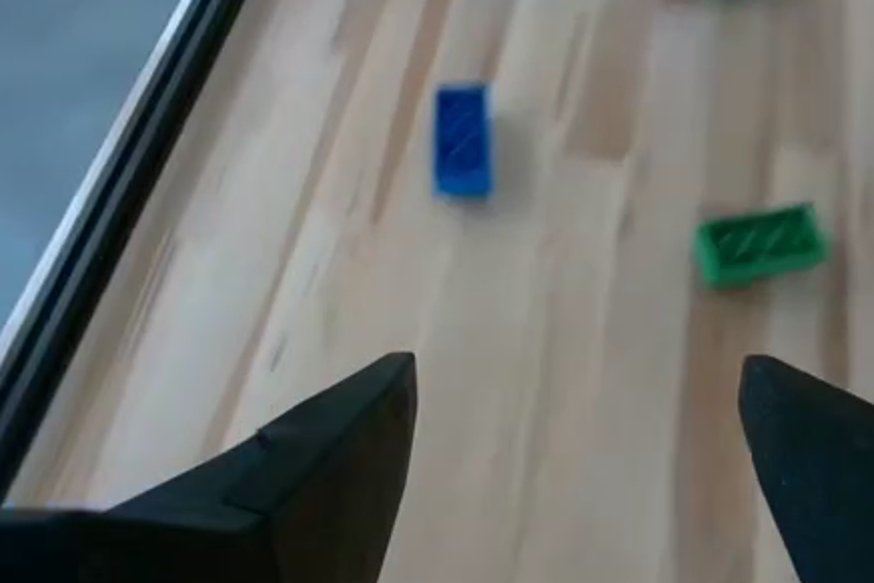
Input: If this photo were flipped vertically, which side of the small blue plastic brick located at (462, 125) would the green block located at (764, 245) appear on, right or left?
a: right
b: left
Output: a
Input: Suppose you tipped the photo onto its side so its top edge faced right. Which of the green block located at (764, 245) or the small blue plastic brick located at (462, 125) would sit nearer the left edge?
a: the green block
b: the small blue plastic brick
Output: a
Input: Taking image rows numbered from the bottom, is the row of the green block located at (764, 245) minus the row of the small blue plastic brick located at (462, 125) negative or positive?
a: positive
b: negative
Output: b
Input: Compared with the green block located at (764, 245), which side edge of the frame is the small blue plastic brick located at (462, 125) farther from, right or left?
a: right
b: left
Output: a
